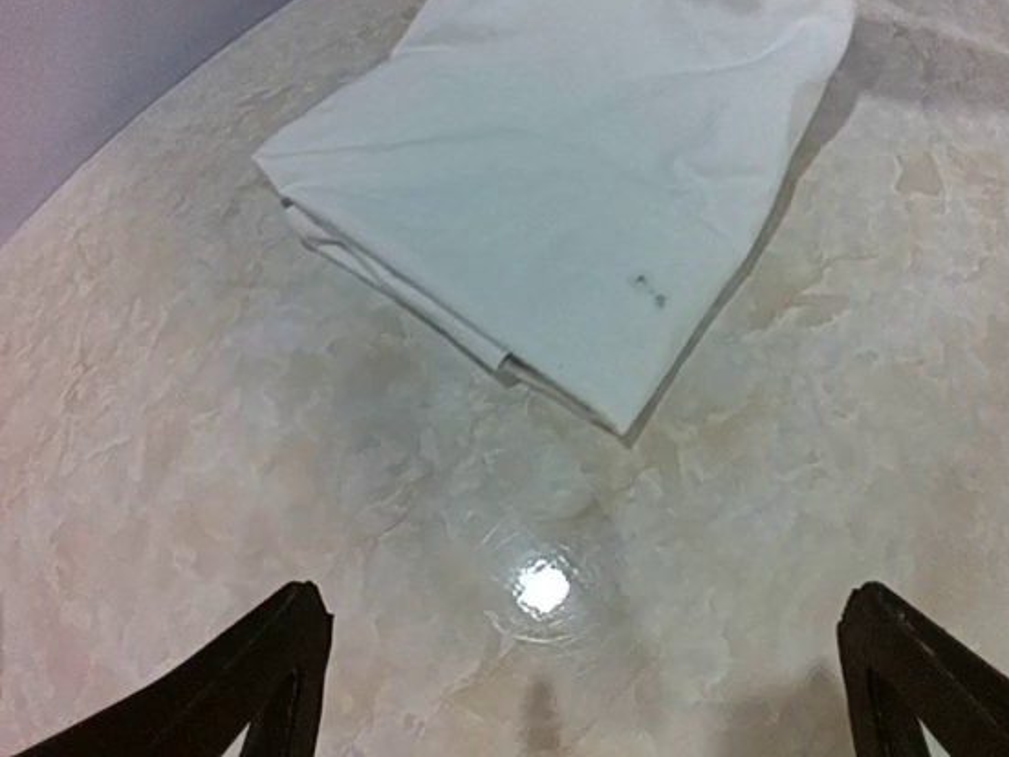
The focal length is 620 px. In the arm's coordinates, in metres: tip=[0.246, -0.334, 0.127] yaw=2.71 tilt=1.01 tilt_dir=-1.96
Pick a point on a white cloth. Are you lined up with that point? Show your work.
White cloth: at (555, 171)
Where the gripper would land, going straight down: (607, 649)
Error right in the image ~ -0.022 m
Error up in the image ~ 0.220 m
Image right, in the arm's axes = (cos(yaw), sin(yaw)) = (cos(2.71), sin(2.71)) = (-0.908, 0.418)
Image up, in the arm's axes = (-sin(yaw), cos(yaw)) = (-0.418, -0.908)
Move = error right * image right + error up * image up = -0.022 * (-0.908, 0.418) + 0.220 * (-0.418, -0.908) = (-0.072, -0.209) m
Goal = tip + move = (0.246, -0.334) + (-0.072, -0.209) = (0.174, -0.543) m
Distance to move = sqrt((-0.072)**2 + (-0.209)**2) = 0.221 m
Lined up (within 0.02 m)? 0.221 >= 0.02, so no
